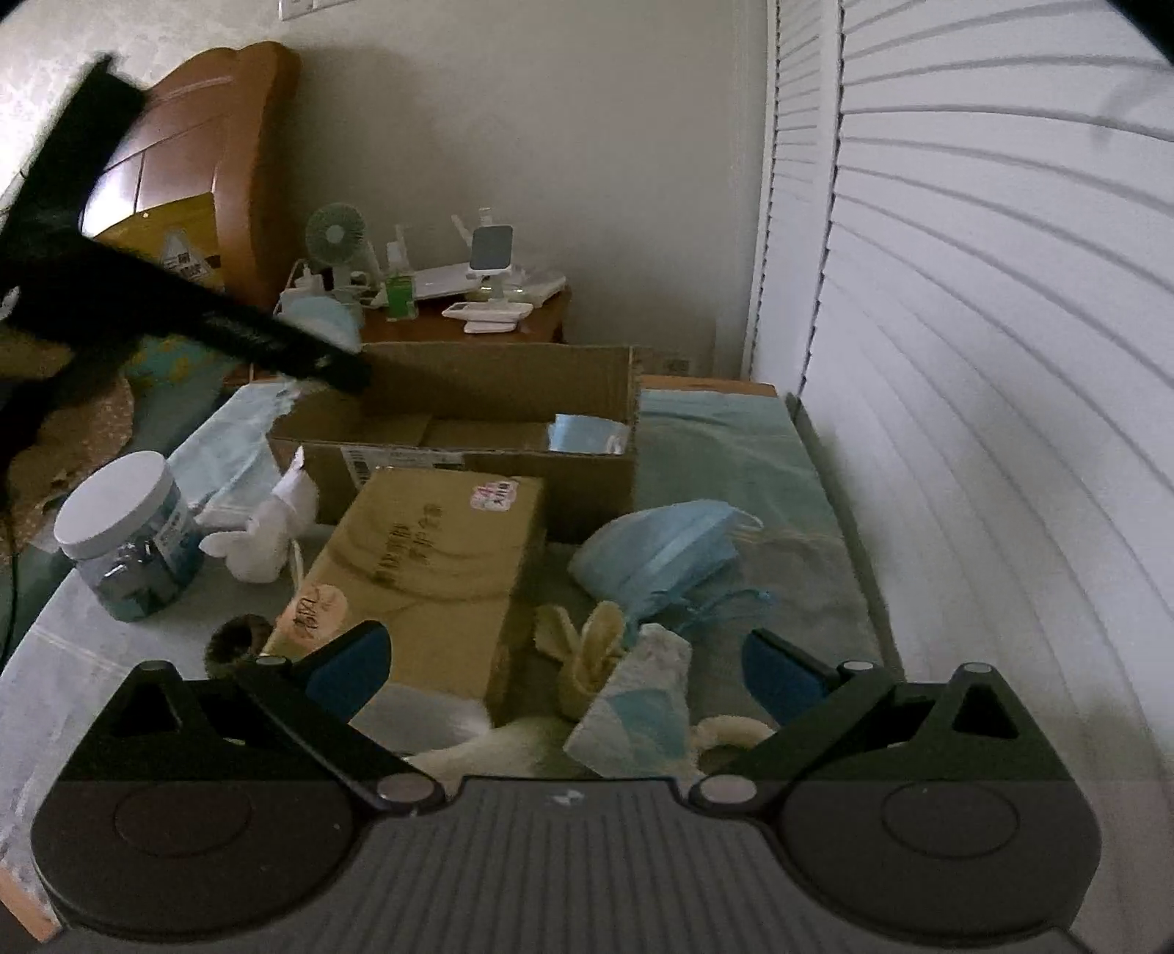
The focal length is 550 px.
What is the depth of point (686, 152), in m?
0.78
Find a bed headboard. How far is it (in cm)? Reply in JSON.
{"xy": [205, 133], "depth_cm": 67.7}
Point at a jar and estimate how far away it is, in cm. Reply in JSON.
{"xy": [128, 531], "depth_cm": 24.7}
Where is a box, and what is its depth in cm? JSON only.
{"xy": [458, 405], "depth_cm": 41.7}
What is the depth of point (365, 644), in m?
0.12
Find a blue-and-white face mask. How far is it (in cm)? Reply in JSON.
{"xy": [642, 561], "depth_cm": 26.4}
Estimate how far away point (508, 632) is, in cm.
21.2
